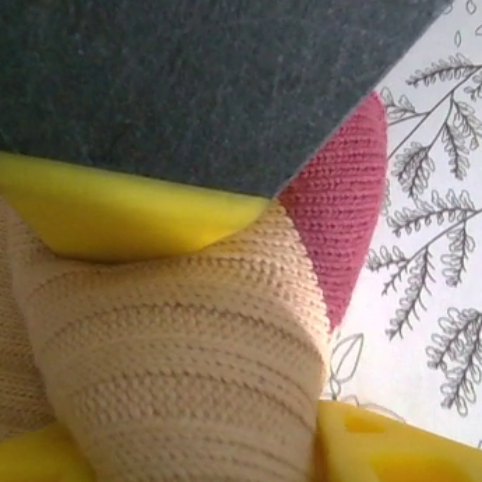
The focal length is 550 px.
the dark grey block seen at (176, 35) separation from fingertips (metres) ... 0.067
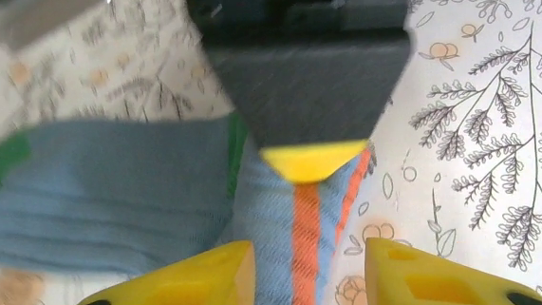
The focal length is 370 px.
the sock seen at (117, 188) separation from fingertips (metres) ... 0.122
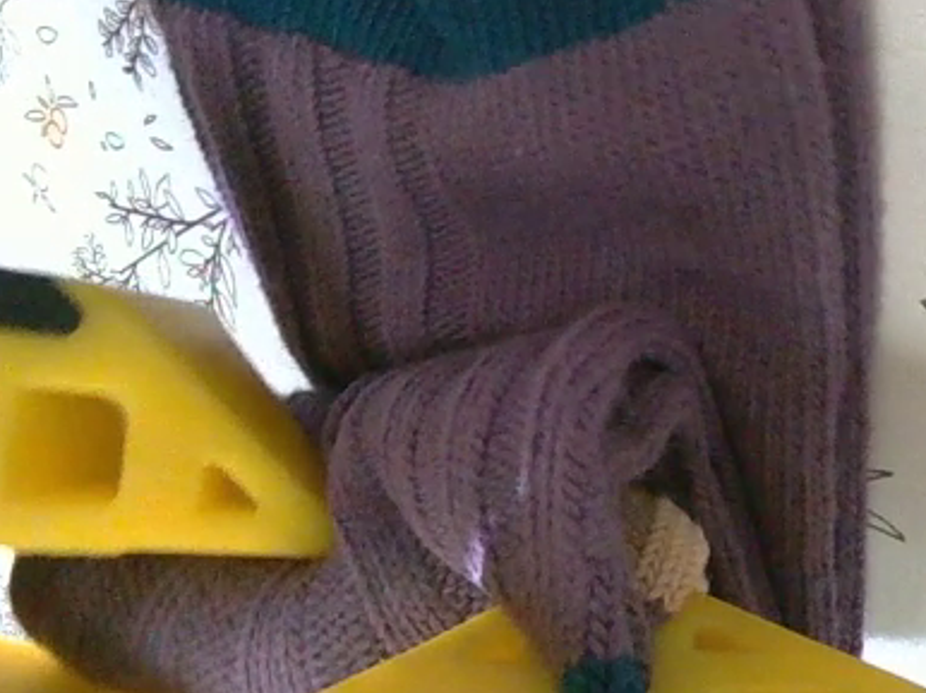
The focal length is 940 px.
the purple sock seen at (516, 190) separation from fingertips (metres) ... 0.048
